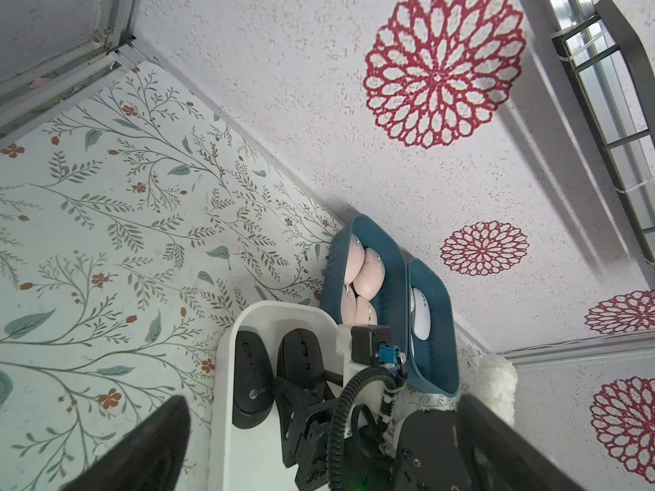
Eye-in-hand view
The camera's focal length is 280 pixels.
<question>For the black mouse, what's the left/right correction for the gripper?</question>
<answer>Just about 8.5cm to the left.</answer>
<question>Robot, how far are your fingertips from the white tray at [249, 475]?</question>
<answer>That's about 28.5cm.</answer>
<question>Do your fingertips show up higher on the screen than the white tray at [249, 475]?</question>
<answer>Yes.</answer>
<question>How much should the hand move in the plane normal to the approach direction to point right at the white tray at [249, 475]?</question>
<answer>It's 8.2cm to the left and 25.2cm down.</answer>
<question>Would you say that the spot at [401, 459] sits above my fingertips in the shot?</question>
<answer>No.</answer>
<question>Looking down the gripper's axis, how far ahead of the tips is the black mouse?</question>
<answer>About 17.1cm.</answer>
